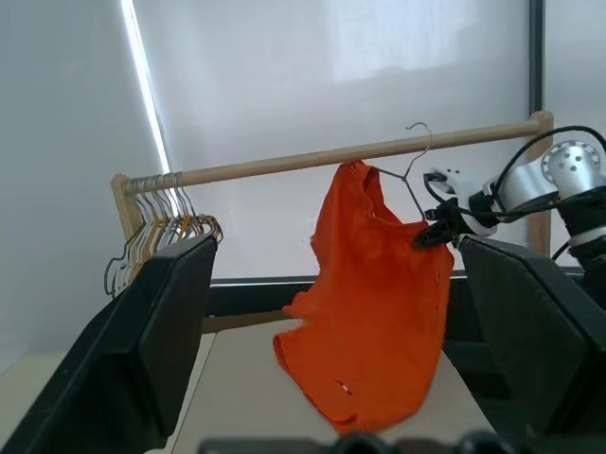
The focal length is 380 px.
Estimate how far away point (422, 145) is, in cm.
62.0
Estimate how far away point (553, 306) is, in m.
0.069
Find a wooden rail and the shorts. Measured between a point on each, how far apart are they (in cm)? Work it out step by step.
Wooden rail: at (284, 168), depth ≈ 67.9 cm
Shorts: at (368, 303), depth ≈ 61.1 cm
Gap in the image plane ≈ 27.0 cm
Depth gap = 67.9 − 61.1 = 6.8 cm
Straight-line distance = √(gap in the image plane² + depth gap²) = √(27.0² + 6.8²) = 27.8 cm
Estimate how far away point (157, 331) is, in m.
0.068
